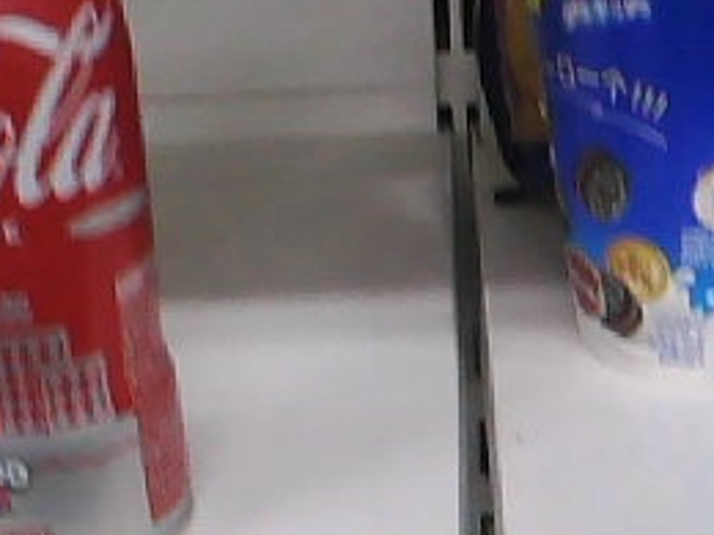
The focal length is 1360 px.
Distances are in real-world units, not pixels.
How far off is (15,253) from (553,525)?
4.90 inches

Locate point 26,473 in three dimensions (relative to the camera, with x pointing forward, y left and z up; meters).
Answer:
(0.269, 0.065, -0.041)

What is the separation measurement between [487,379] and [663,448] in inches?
2.35

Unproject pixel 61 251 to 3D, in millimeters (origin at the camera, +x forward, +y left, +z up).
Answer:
(256, 55, 3)

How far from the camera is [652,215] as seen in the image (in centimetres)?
32.5

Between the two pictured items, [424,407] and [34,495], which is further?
[424,407]

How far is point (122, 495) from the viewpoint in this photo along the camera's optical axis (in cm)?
27.7

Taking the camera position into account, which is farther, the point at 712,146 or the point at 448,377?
the point at 448,377

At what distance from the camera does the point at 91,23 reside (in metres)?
0.251

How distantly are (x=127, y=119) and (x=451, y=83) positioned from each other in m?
0.314

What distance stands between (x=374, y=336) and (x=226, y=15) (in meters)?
0.222

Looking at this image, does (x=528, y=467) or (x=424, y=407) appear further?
(x=424, y=407)

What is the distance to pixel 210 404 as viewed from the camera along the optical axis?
0.352 m

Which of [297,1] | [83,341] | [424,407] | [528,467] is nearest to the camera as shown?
[83,341]

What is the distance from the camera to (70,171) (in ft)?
0.826

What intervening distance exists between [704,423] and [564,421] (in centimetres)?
3.3

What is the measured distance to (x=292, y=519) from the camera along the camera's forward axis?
0.980 feet

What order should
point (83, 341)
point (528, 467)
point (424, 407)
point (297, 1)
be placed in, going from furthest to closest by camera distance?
1. point (297, 1)
2. point (424, 407)
3. point (528, 467)
4. point (83, 341)

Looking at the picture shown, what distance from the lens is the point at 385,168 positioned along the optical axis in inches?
20.64

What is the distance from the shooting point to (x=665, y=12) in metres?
0.300

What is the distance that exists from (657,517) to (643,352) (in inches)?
2.49

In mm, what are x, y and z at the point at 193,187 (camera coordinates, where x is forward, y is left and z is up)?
(519, 62, 31)

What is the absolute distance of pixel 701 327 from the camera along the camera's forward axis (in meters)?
0.333
